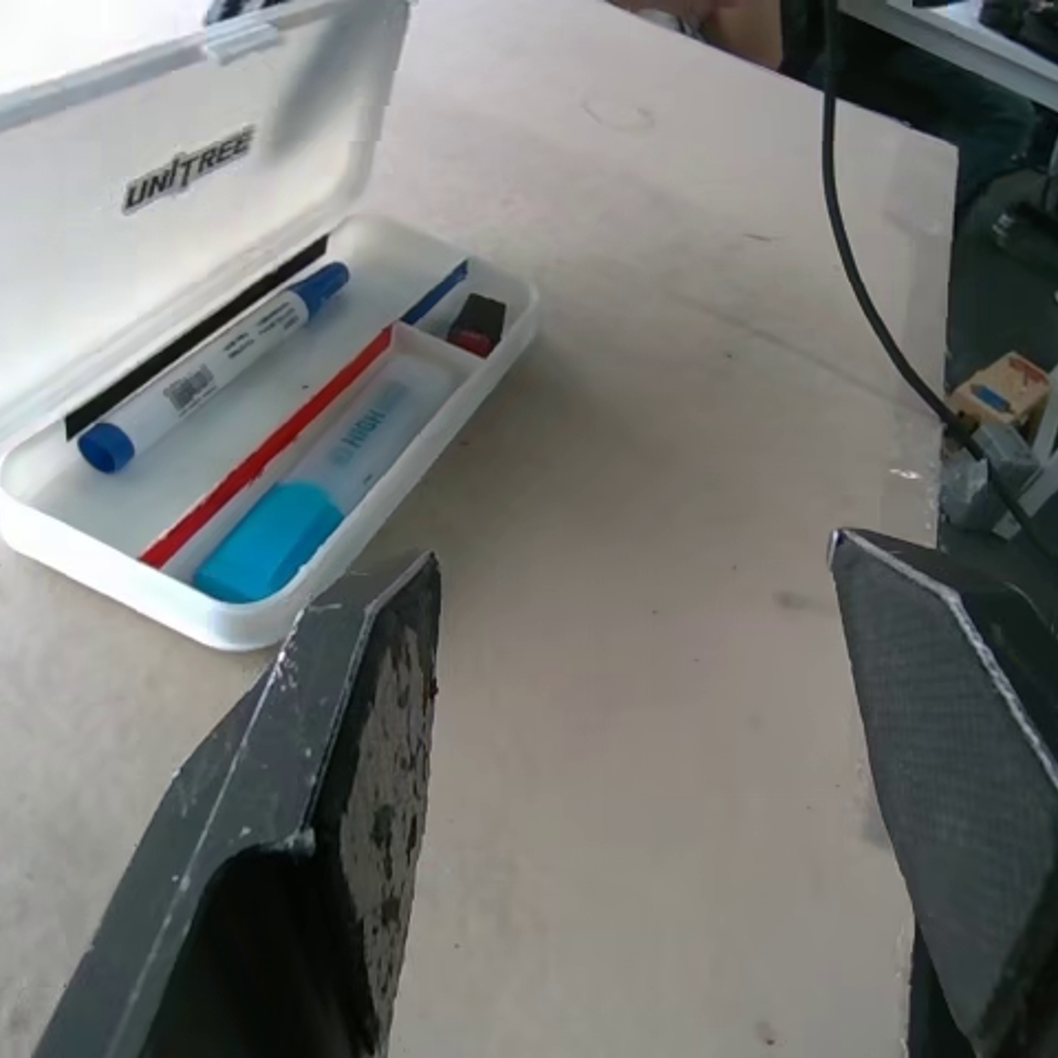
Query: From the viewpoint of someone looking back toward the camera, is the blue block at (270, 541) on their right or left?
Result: right
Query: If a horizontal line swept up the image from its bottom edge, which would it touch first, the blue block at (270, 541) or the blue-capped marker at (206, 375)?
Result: the blue block
